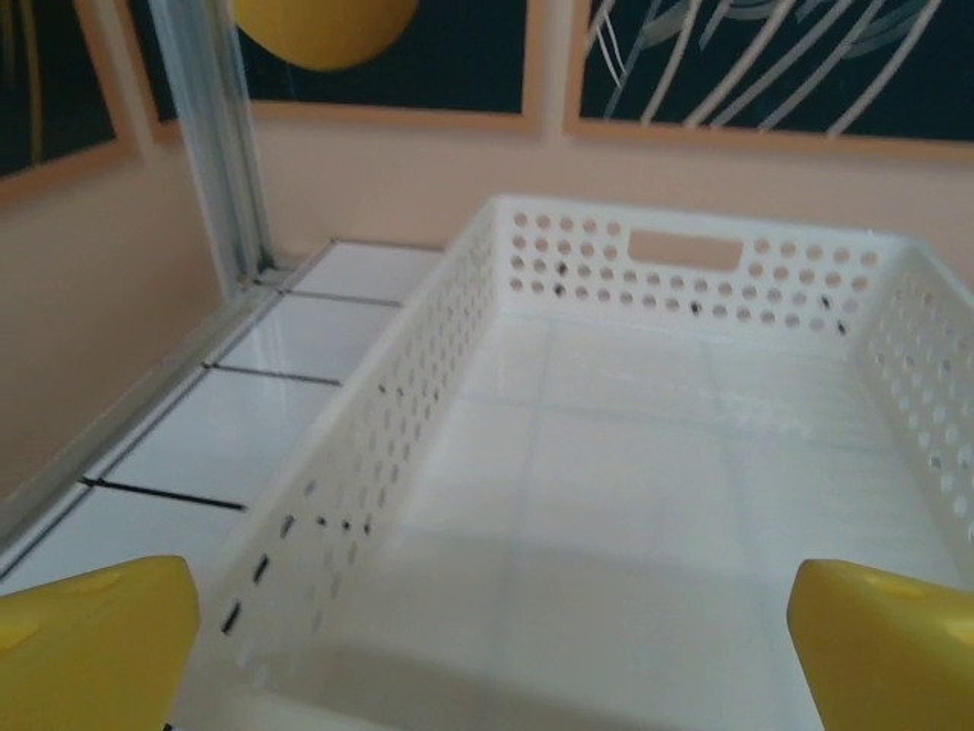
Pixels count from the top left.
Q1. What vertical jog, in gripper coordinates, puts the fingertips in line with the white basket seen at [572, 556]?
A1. It's 10.8 cm down.

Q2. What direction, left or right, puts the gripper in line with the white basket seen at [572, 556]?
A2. Confirmed: right.

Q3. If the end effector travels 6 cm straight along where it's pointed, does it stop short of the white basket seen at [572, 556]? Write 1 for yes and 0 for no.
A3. 1

